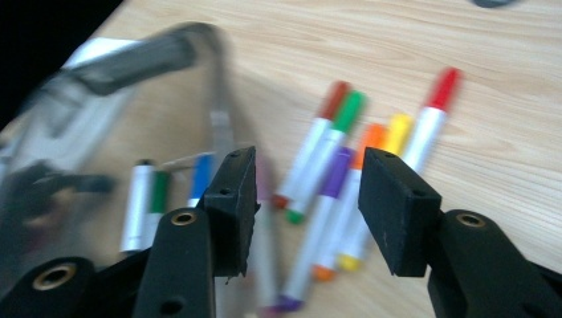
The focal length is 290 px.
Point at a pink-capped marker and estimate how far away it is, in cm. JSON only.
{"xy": [432, 117], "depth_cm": 23.5}
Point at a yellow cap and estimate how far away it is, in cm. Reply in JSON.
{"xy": [400, 121], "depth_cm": 24.0}
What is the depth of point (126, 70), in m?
0.218
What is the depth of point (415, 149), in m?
0.228
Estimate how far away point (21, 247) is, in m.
0.257
